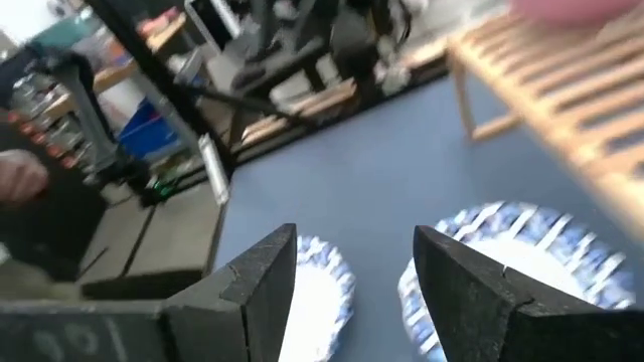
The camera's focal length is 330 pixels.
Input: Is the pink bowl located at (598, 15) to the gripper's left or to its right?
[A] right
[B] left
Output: A
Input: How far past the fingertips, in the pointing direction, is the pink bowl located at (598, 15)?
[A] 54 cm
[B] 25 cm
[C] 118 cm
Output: B
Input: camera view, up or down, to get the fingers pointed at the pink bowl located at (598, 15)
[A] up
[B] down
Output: A
